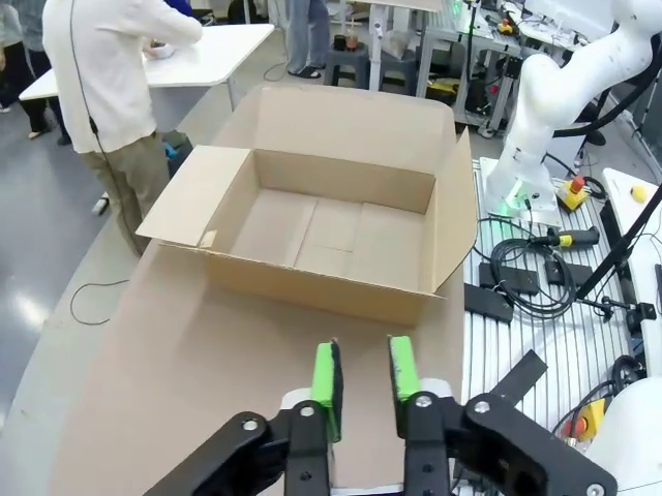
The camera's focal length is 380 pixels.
**Question:** Is it more than 1.3 metres from the camera to the box at pixel (341, 181)?
1) Yes
2) No
**Answer:** 2

**Question:** What depth would a depth sensor at the camera report for pixel (108, 31)?
1) 2.72 metres
2) 1.43 metres
3) 0.75 metres
4) 0.40 metres
**Answer:** 3

**Question:** What's the camera depth reading for pixel (177, 450)?
1) 0.46 metres
2) 2.78 metres
3) 1.53 metres
4) 0.84 metres
**Answer:** 1

**Question:** Tell me the distance from the viewpoint to pixel (81, 213).
1) 1.93 metres
2) 0.90 metres
**Answer:** 1

**Question:** Which one is closer to the lens, pixel (593, 171) or pixel (37, 245), in this image?
1) pixel (37, 245)
2) pixel (593, 171)
**Answer:** 1

**Question:** How far is pixel (569, 143) from me, looking through this camera?
1) 2.97 metres
2) 1.90 metres
3) 1.22 metres
**Answer:** 2

